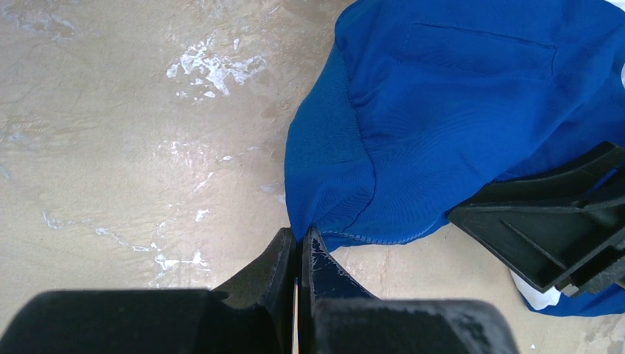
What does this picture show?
A dark gripper is at the edge of a piece of blue fabric on a beige surface with pale scuffs, with another black gripper-like part at the right.
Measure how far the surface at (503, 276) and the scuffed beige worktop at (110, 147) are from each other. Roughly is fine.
about 15 inches
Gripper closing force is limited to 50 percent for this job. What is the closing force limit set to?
50 percent
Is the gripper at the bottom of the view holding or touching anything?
Its tips appear to be pinching the edge of the blue fabric.
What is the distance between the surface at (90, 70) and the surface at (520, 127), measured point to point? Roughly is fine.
about 13 inches
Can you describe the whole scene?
Blue cloth with visible stitched seams lies bunched across the upper right of a beige surface marked with whitish scuffs. Black gripper fingers reach up from the bottom to the cloth's lower edge. Another black, pointed device comes in from the right over the fabric, and small patches of white show near the right side.
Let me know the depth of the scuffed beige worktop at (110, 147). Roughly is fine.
about 10 inches
